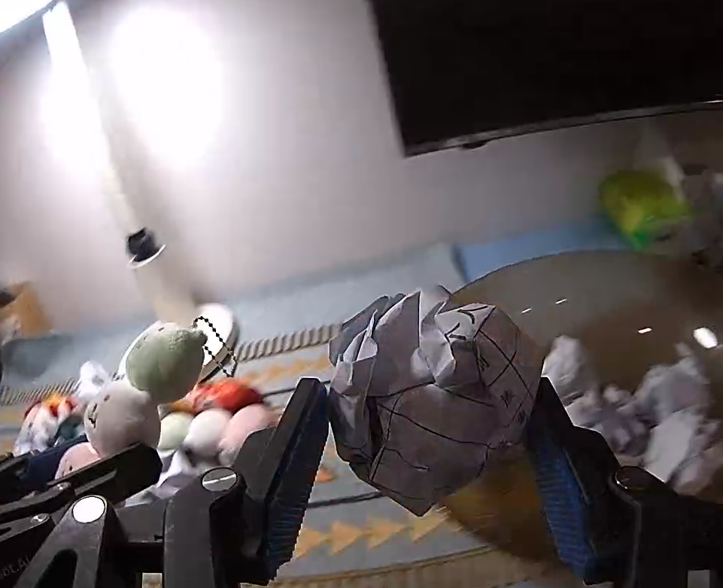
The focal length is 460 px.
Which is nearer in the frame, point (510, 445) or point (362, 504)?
point (510, 445)

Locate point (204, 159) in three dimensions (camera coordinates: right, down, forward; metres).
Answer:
(-0.183, -0.149, 0.494)

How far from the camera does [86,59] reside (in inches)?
16.54

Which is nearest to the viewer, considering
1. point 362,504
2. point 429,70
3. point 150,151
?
point 362,504

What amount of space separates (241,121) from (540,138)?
0.33 m

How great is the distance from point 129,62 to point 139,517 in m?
0.51

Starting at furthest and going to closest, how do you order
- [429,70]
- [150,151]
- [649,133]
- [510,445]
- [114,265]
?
[114,265]
[150,151]
[649,133]
[429,70]
[510,445]

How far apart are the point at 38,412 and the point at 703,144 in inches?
34.01

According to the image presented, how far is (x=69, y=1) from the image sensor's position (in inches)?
14.64

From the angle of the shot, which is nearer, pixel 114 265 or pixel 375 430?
pixel 375 430

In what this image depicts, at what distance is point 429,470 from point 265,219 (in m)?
0.46

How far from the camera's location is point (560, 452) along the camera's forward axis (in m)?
0.08

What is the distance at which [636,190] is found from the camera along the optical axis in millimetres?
433

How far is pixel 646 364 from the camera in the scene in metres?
0.29

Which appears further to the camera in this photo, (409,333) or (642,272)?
(642,272)

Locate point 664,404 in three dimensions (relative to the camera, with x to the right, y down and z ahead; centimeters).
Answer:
(18.1, 7.0, 23.2)

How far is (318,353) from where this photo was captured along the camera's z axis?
45.3 centimetres

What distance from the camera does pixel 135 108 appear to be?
1.500 feet

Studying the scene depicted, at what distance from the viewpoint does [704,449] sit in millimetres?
190

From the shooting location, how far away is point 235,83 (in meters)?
0.45

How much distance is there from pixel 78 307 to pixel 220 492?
654 mm

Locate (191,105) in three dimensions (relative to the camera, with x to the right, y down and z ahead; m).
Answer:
(-0.193, -0.203, 0.459)

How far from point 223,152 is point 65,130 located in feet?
0.73
